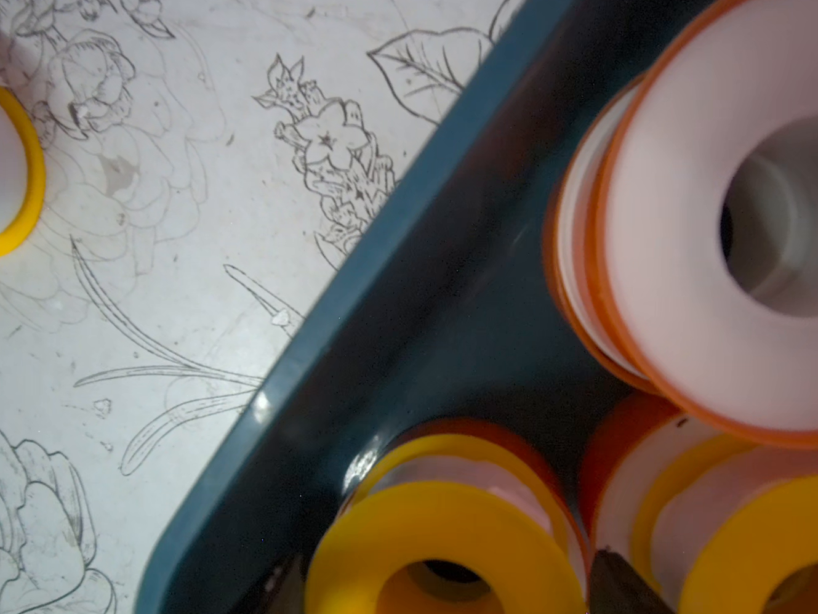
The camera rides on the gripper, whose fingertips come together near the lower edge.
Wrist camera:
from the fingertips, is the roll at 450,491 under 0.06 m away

yes

